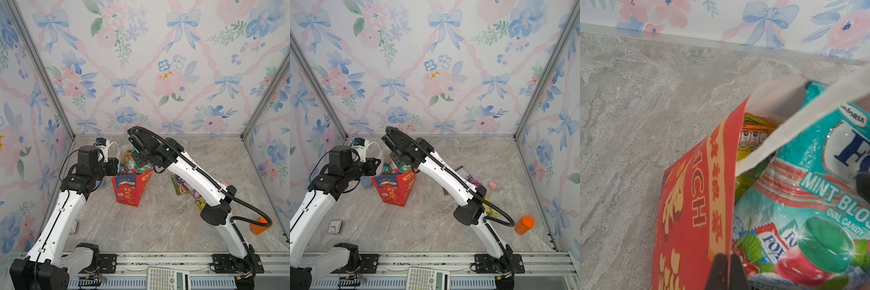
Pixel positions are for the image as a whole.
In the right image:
Does the paper bag at (x=691, y=225) sit beyond the 30 cm mark from the camera? Return a boolean.
Answer: false
Does the surface at (x=718, y=29) sit beyond the 40 cm mark from the camera? Return a boolean.
Answer: true
Does the surface at (x=674, y=236) sit beyond the 30 cm mark from the camera? Return a boolean.
Answer: false
Does the surface at (x=646, y=9) sit beyond the 20 cm mark from the camera? Return a boolean.
Answer: true
Does the surface at (x=617, y=191) sit beyond the 70 cm mark from the camera? Return a boolean.
Answer: false
Does the surface at (x=832, y=195) sit beyond the 6 cm mark from the camera? Return a boolean.
Answer: true
